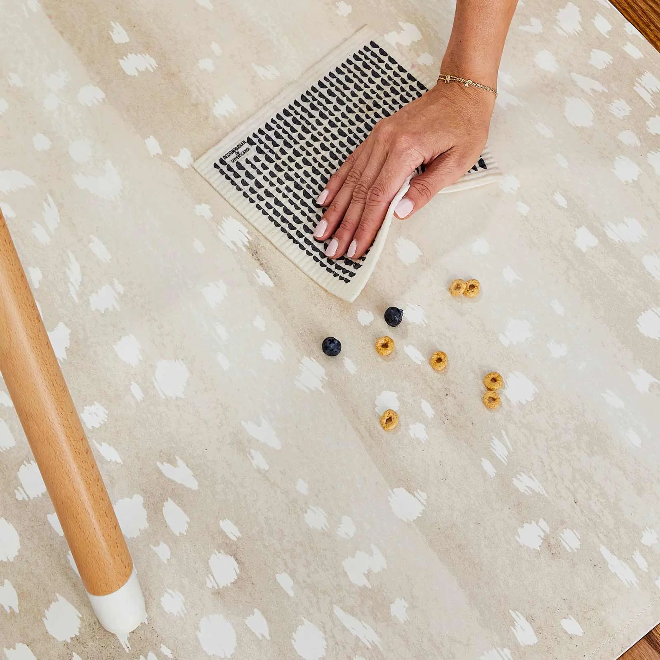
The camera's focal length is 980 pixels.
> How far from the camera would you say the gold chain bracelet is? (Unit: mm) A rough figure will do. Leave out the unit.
945
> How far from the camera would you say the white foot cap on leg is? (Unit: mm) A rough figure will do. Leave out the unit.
779
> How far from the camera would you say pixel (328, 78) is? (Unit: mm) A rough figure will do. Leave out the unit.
998
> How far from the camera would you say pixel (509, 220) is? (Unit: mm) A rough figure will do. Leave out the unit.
957
